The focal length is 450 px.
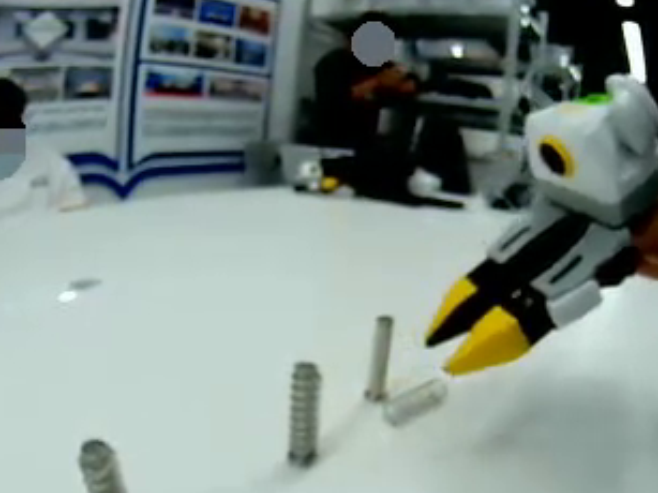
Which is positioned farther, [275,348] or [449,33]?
[449,33]

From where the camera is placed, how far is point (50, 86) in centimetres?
174.2

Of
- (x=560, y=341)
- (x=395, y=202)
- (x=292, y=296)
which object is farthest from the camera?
(x=395, y=202)

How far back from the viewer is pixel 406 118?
8.589ft

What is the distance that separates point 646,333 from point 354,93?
6.764 ft

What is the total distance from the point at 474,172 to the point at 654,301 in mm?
1987

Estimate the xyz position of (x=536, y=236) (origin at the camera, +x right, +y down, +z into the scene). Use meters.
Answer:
(0.131, -0.010, 0.267)

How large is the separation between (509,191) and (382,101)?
3.397ft

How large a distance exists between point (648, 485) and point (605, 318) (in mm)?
341

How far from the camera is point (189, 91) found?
235.1 centimetres

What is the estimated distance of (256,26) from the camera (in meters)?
2.56

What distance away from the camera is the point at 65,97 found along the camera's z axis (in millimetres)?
1818

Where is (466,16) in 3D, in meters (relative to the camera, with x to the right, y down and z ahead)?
(0.753, -1.367, 2.316)

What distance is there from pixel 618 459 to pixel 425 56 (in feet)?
13.65

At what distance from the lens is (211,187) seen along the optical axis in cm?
262.5

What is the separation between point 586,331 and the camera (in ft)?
1.47

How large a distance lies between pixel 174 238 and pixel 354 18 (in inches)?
101.80

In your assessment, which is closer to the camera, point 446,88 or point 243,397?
point 243,397

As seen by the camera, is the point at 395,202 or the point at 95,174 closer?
the point at 395,202

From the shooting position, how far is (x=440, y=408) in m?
0.28

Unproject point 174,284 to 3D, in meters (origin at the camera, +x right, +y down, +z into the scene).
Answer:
(-0.175, 0.038, 0.494)

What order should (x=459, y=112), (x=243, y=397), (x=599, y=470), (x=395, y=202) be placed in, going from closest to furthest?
(x=599, y=470), (x=243, y=397), (x=395, y=202), (x=459, y=112)

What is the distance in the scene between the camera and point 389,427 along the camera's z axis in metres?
0.26
